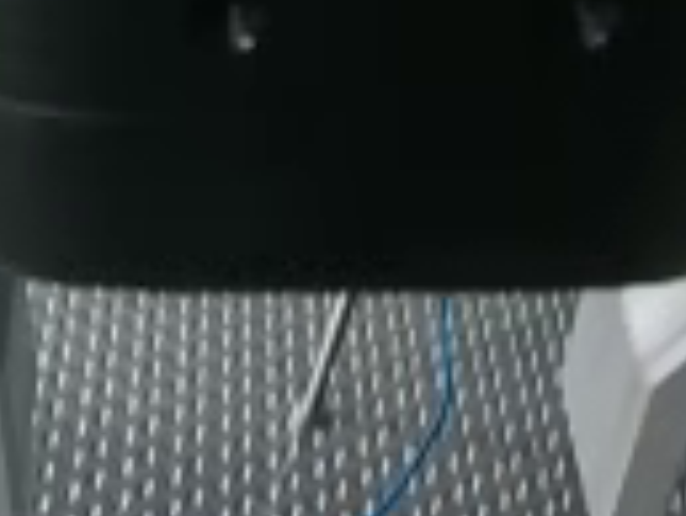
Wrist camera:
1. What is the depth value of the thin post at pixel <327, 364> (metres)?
Approximately 0.676 meters.
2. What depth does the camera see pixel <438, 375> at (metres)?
It's 0.744 meters away.
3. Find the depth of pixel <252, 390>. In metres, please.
That's 0.698 meters.
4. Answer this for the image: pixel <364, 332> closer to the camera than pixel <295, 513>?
nope
